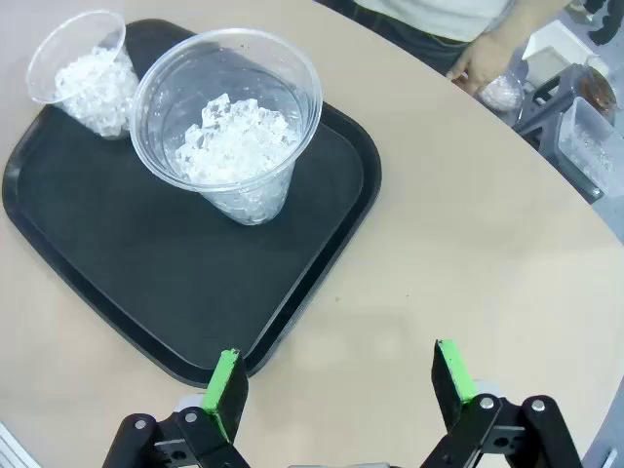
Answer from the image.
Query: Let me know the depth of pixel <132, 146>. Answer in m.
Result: Approx. 0.309 m.
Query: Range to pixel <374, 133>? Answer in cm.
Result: Approx. 29.9 cm.
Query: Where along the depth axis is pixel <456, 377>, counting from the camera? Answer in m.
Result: Approx. 0.105 m.
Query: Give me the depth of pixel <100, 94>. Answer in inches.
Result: Approx. 9.0 in.
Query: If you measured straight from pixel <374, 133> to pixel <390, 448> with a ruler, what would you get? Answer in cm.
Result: Approx. 26.9 cm.
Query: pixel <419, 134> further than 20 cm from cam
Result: Yes.
